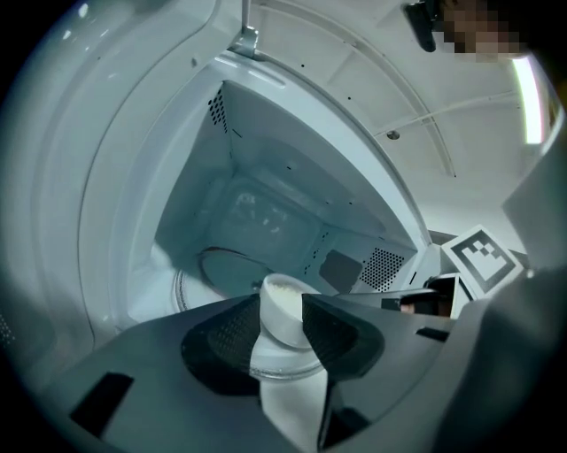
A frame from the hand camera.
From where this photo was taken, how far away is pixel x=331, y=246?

Roughly 31.6 cm.

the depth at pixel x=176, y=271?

Roughly 13.4 cm from the viewpoint.

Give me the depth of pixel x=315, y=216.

Looks like 34.9 cm.

